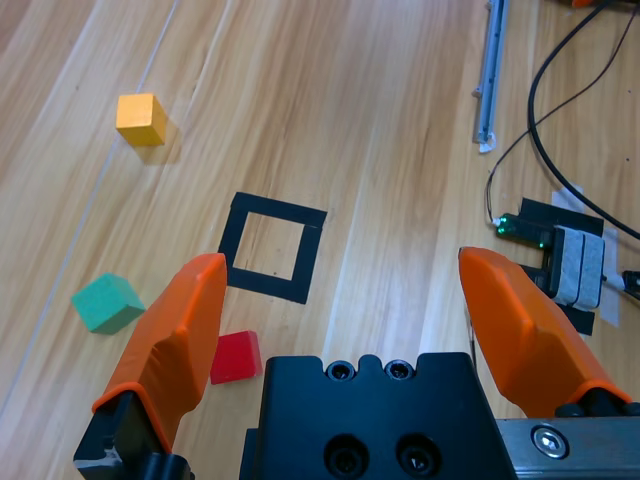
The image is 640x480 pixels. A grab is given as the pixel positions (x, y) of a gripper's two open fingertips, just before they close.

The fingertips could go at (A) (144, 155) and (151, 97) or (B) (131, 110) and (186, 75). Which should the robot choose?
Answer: A

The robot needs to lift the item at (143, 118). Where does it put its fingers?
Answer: [[118, 145], [176, 111]]

